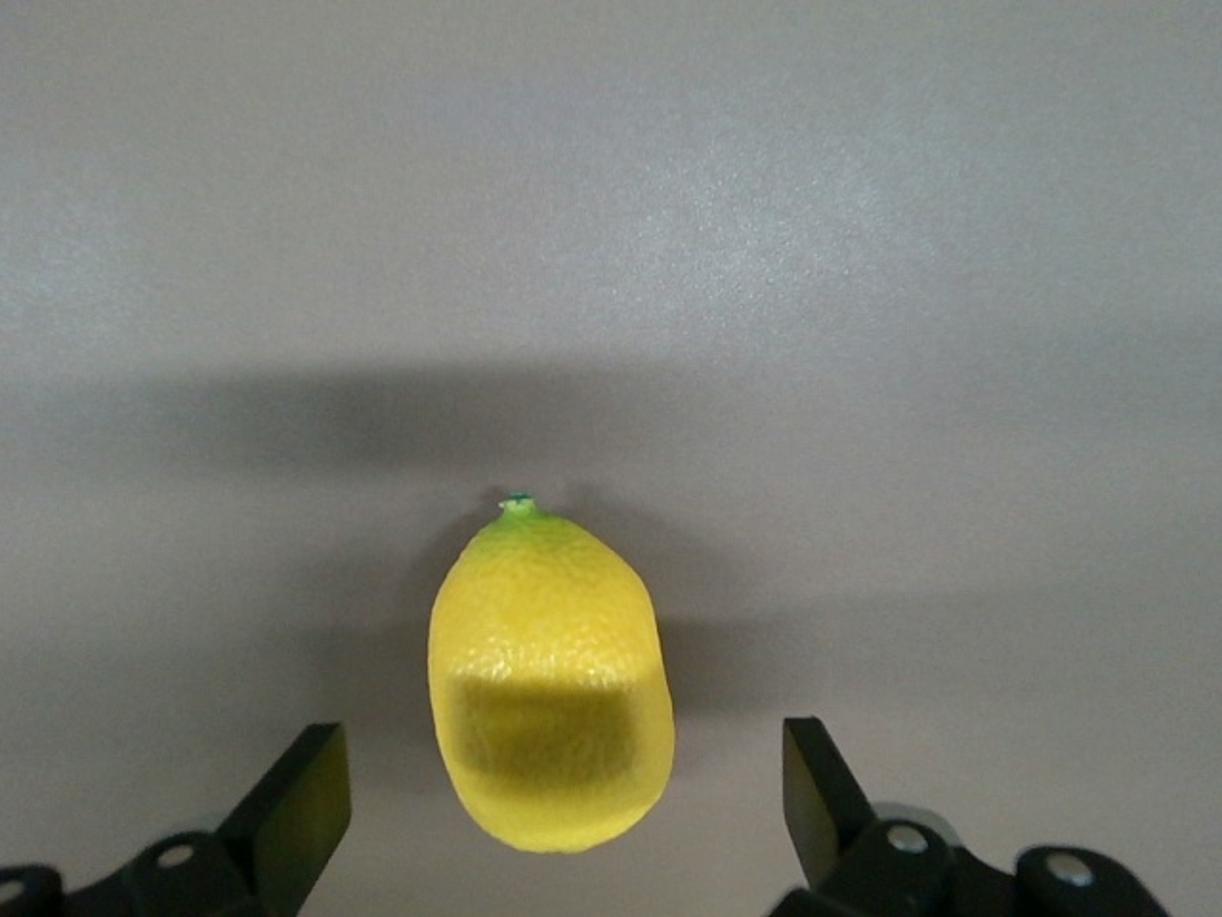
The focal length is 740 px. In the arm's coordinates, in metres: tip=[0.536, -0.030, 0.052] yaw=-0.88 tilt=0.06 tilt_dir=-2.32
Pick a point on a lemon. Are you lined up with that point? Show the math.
Lemon: at (548, 696)
Where the gripper would land: (567, 725)
Offset right in the image ~ -0.003 m
Offset up in the image ~ 0.007 m
Image right, in the arm's axes = (cos(yaw), sin(yaw)) = (cos(-0.88), sin(-0.88)) = (0.637, -0.771)
Image up, in the arm's axes = (-sin(yaw), cos(yaw)) = (0.771, 0.637)
Move = offset right * image right + offset up * image up = -0.003 * (0.637, -0.771) + 0.007 * (0.771, 0.637) = (0.003, 0.007) m
New position = tip + move = (0.536, -0.030) + (0.003, 0.007) = (0.539, -0.023) m
Length of the move = sqrt(0.003**2 + 0.007**2) = 0.008 m
Lined up (within 0.02 m)? 0.008 < 0.02, so yes
